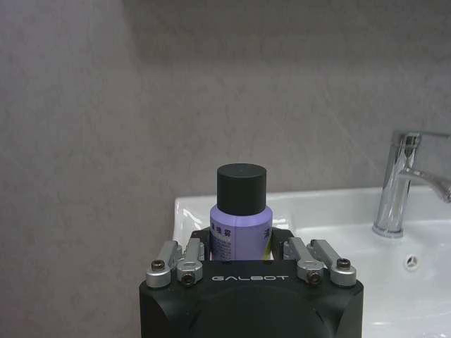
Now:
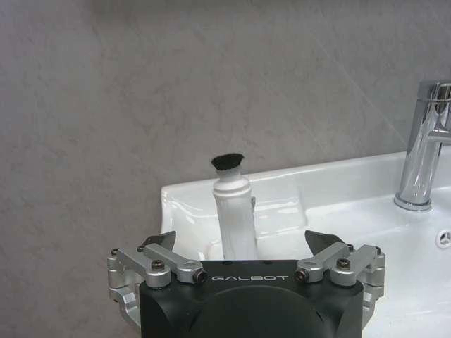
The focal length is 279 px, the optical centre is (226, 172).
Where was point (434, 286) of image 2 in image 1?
[401, 303]
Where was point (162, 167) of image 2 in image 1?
[178, 181]
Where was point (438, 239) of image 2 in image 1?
[406, 261]
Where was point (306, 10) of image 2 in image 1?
[305, 68]
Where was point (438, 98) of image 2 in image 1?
[406, 145]
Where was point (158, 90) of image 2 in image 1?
[182, 119]
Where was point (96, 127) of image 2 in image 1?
[128, 144]
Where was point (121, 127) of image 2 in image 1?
[149, 146]
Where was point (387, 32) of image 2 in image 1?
[370, 89]
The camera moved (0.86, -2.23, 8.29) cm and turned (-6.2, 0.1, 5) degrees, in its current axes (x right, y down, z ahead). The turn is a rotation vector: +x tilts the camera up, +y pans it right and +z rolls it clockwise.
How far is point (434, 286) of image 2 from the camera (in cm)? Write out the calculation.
In image 1: (401, 303)
Lens distortion: small
Corrected for the turn = (401, 303) rotated by (6.2, -0.1, -5) degrees = (402, 253)
Disparity in y = 253 - 286 = -33 px
Pixels from centre = 253 - 172 = 81 px
Depth = (focal length * move down - pixels from centre * move ahead) / disparity = (279 * (-2.23) - 81 * 8.29) / (-33) = (-622.17 - 671.49) / (-33) = -1293.66 / (-33) = 39.2 cm
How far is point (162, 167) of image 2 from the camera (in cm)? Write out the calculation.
In image 1: (178, 181)
Lens distortion: small
Corrected for the turn = (178, 181) rotated by (6.2, -0.1, -5) degrees = (177, 155)
Disparity in x = 177 - 162 = 15 px
Pixels from centre = 177 - 226 = -49 px
Depth = (focal length * move right - pixels from centre * move ahead) / disparity = (279 * 0.86 - (-49) * 8.29) / 15 = (239.94 - (-406.21)) / 15 = 646.15 / 15 = 43.1 cm
